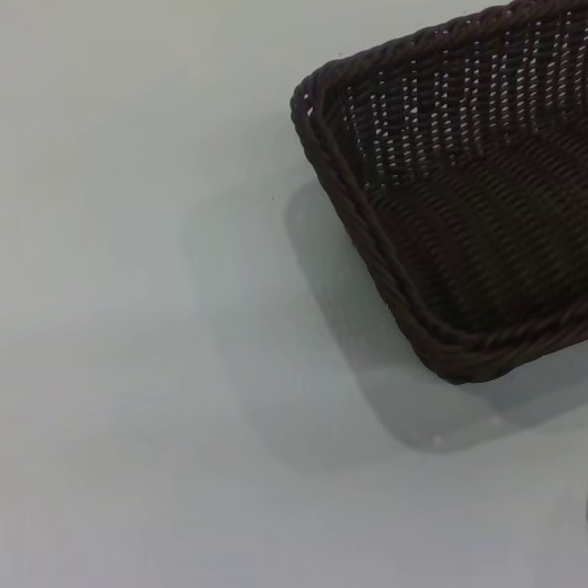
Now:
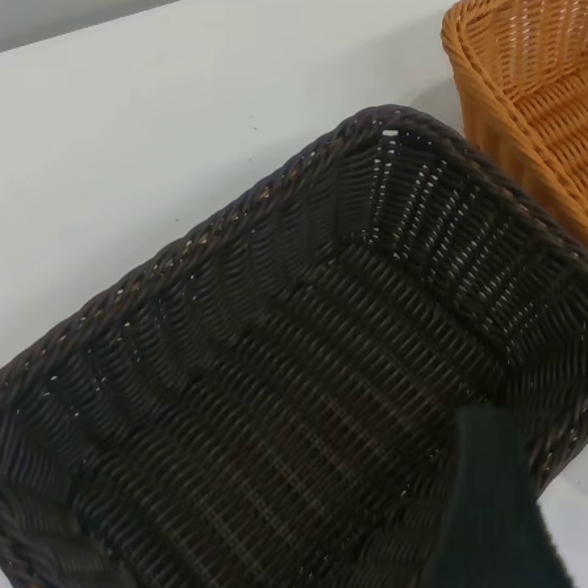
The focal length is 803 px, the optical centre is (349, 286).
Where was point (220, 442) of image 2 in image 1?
[487, 206]
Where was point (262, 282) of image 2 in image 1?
[558, 89]
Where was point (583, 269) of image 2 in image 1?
out of view
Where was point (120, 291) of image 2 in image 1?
[448, 28]
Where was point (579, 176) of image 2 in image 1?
out of view
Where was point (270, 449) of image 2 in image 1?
[529, 221]
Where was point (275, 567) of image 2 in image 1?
[511, 304]
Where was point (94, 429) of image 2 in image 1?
[391, 158]
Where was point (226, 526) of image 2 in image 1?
[477, 264]
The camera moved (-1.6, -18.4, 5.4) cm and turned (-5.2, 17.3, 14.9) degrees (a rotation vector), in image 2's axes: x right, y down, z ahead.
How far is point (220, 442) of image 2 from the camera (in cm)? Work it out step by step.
In image 1: (487, 206)
Lens distortion: small
Corrected for the turn = (487, 206) rotated by (5.2, -17.3, -14.9) degrees = (210, 130)
Parallax in y = 130 - 442 = -312 px
Pixels from centre = 130 - 286 = -156 px
Depth = (focal length * move down - pixels from centre * move ahead) / parallax = (803 * (-18.4) - (-156) * 5.4) / (-312) = (-14775.2 - (-842.4)) / (-312) = -13932.8 / (-312) = 44.7 cm
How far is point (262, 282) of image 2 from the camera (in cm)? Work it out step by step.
In image 1: (558, 89)
Lens distortion: small
Corrected for the turn = (558, 89) rotated by (5.2, -17.3, -14.9) degrees = (249, -1)
Parallax in y = -1 - 282 = -283 px
Pixels from centre = -1 - 286 = -287 px
Depth = (focal length * move down - pixels from centre * move ahead) / parallax = (803 * (-18.4) - (-287) * 5.4) / (-283) = (-14775.2 - (-1549.8)) / (-283) = -13225.4 / (-283) = 46.7 cm
